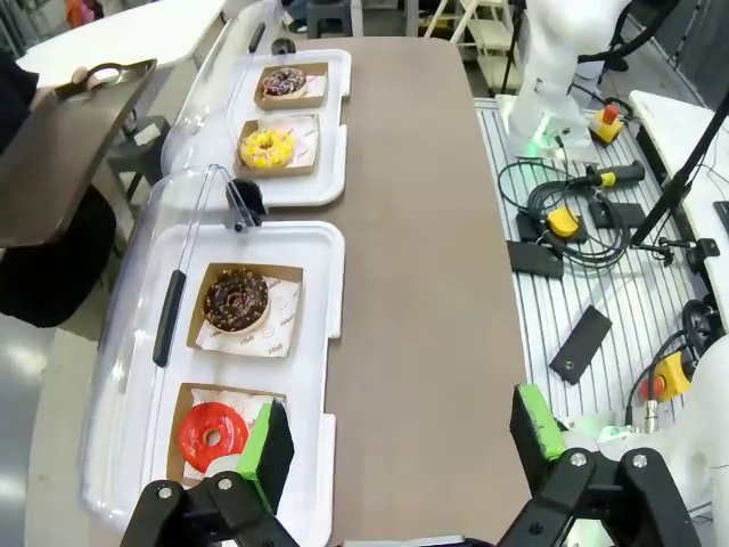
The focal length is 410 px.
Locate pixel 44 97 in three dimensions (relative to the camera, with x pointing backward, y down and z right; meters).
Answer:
(-0.531, -0.328, -0.576)

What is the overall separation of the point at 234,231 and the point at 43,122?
0.413 metres

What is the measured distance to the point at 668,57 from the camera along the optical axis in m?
2.498

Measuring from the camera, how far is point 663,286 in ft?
2.329

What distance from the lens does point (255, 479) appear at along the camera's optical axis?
0.329ft

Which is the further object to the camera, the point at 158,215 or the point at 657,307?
the point at 657,307

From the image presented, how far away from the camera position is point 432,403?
0.494 metres

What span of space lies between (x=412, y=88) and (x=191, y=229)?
0.590m

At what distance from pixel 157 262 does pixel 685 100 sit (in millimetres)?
3440

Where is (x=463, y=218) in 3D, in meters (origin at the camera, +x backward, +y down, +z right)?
(-0.627, -0.095, 0.155)

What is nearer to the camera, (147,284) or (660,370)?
(147,284)

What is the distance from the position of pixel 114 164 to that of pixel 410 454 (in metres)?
1.659

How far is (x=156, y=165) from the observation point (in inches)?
59.79

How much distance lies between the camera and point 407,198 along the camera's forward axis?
0.648 metres

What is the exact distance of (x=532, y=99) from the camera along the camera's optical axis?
0.812 metres

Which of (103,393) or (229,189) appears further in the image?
(229,189)

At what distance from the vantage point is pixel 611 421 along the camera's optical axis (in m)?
0.581

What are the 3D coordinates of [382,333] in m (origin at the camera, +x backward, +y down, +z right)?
(-0.542, 0.071, 0.024)

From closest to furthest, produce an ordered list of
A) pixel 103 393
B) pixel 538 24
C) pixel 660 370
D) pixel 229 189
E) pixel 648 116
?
pixel 103 393 → pixel 229 189 → pixel 660 370 → pixel 538 24 → pixel 648 116

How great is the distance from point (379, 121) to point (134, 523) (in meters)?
0.760

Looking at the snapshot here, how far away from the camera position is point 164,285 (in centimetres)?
38.7

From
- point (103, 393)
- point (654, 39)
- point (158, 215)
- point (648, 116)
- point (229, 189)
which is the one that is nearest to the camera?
point (103, 393)

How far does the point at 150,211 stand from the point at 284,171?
259 mm
